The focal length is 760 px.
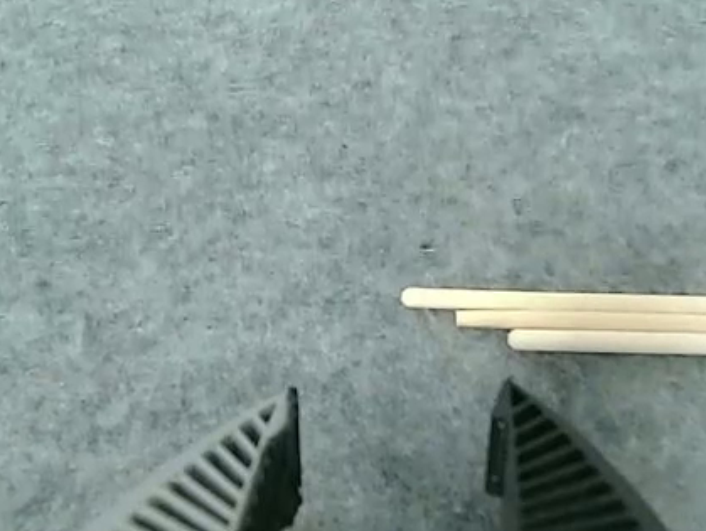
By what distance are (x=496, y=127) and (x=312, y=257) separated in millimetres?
65

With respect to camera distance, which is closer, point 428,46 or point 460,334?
point 460,334

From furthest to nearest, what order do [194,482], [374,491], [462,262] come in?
[462,262]
[374,491]
[194,482]

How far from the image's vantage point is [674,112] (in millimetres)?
215

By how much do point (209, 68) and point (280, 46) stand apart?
2.3 cm

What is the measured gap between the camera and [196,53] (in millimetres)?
238

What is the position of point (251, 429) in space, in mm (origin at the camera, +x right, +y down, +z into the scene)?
(-16, 25, 118)

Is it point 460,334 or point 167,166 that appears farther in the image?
point 167,166

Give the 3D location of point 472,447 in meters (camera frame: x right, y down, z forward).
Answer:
(0.027, 0.042, 0.173)

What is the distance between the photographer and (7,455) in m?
0.181

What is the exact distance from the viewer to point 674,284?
19.1 cm

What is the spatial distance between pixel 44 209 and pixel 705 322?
174 millimetres

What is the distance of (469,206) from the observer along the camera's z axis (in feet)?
0.673

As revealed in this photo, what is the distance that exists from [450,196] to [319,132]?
43mm

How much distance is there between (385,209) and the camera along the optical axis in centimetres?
20.7

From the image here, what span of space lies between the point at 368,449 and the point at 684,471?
7.0 centimetres

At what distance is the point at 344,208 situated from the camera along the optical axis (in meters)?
0.208

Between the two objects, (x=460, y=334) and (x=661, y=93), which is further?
(x=661, y=93)

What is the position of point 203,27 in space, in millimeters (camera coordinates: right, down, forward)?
(-47, -75, 243)

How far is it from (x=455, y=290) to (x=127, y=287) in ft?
0.280

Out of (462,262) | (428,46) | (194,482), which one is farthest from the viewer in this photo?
(428,46)

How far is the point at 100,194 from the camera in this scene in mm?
214

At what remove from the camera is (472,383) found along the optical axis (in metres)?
0.180
